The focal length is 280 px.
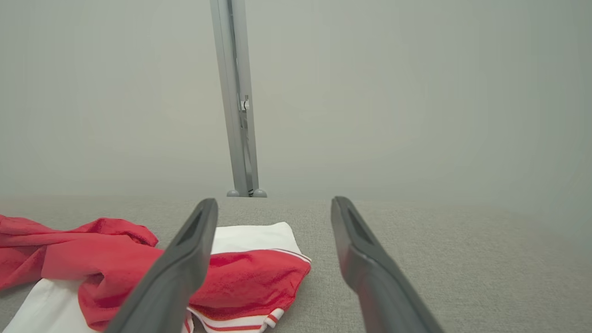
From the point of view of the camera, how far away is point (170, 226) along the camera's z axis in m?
0.386

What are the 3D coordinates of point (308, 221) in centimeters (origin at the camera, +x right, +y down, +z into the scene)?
(1.7, 7.9, 41.0)

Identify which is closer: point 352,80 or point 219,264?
point 219,264

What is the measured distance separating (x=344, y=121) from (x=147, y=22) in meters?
0.524

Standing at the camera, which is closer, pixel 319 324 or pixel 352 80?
pixel 319 324

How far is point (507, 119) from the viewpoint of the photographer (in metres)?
0.654

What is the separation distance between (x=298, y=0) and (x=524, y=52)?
47.5 cm

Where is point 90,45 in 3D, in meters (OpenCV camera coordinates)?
(-0.519, -0.308, 0.675)

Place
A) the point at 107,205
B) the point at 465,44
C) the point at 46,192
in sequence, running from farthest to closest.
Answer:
1. the point at 46,192
2. the point at 465,44
3. the point at 107,205

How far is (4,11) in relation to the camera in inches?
25.76

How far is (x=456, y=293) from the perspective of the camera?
0.284 metres

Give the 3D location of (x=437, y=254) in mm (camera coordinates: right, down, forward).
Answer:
(167, 105, 343)

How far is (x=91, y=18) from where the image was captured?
652mm

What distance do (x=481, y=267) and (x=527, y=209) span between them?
1.732 ft

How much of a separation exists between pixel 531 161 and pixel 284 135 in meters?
0.572

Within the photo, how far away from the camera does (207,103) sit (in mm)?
707

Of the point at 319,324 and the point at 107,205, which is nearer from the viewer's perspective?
the point at 319,324

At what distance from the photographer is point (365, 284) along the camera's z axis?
0.258 feet

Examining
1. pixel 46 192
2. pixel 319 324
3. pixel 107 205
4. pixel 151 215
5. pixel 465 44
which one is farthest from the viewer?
pixel 46 192

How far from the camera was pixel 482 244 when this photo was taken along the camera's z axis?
0.366m

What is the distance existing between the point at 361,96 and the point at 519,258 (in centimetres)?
44.2

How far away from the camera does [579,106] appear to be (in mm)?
626

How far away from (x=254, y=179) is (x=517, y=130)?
0.629m
